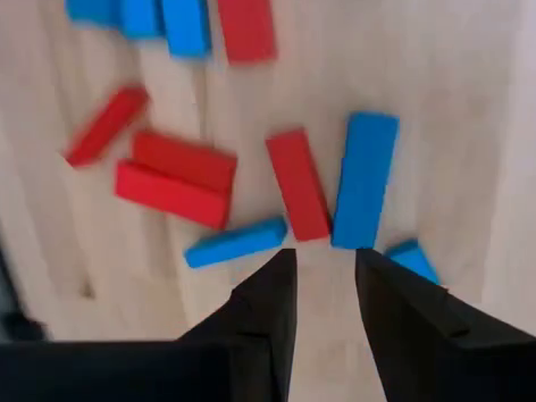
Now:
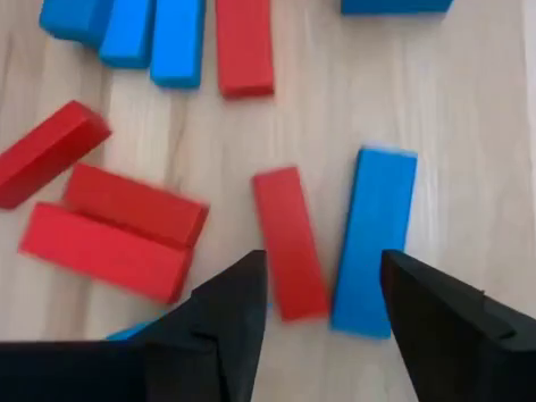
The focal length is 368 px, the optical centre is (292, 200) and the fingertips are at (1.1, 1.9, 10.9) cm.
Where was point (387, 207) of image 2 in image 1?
[372, 162]
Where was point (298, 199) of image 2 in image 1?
[304, 156]
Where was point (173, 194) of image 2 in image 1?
[209, 151]
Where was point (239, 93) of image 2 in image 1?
[246, 60]
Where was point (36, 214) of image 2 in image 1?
[119, 172]
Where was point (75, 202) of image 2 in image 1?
[142, 161]
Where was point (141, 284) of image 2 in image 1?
[199, 217]
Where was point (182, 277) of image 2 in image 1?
[226, 210]
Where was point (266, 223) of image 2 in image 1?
[280, 177]
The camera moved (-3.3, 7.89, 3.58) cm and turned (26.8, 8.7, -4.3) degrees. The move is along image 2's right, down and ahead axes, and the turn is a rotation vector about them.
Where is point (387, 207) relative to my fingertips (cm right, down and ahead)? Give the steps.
In image 1: (372, 162)
Lens distortion: small
Corrected for the turn = (372, 162) rotated by (-26.8, -8.7, 4.3) degrees = (313, 344)
Disparity in y = 344 - 207 = 137 px
Pixels from centre = 344 - 200 = 144 px
Depth = (focal length · move down - pixels from centre · move ahead) / disparity = (368 · 7.89 - 144 · 3.58) / 137 = (2903.52 - 515.52) / 137 = 2388 / 137 = 17.4 cm
Right of the camera = (x - centre x) · depth / focal length = (387 - 292) · 17.4 / 368 = 4.5 cm
Down from the camera = (y - centre y) · depth / focal length = (207 - 200) · 17.4 / 368 = 0.3 cm
From the fingertips = (right, down, depth) - fingertips = (4.5, 0.3, 17.4) - (1.1, 1.9, 10.9) = (3.4, -1.6, 6.5) cm
If I closed now, would that point be between the fingertips? no
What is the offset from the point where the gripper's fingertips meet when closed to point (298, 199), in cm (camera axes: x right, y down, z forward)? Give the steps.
In image 1: (304, 156)
Lens distortion: small
Corrected for the turn = (304, 156) rotated by (-26.8, -8.7, 4.3) degrees = (243, 333)
Disparity in y = 333 - 199 = 134 px
Pixels from centre = 333 - 200 = 133 px
Depth = (focal length · move down - pixels from centre · move ahead) / disparity = (368 · 7.89 - 133 · 3.58) / 134 = (2903.52 - 476.14) / 134 = 2427.38 / 134 = 18.1 cm
Right of the camera = (x - centre x) · depth / focal length = (298 - 292) · 18.1 / 368 = 0.3 cm
Down from the camera = (y - centre y) · depth / focal length = (199 - 200) · 18.1 / 368 = 0.0 cm
From the fingertips = (right, down, depth) - fingertips = (0.3, 0.0, 18.1) - (1.1, 1.9, 10.9) = (-0.8, -1.9, 7.2) cm
If I closed now, would that point be between the fingertips? no
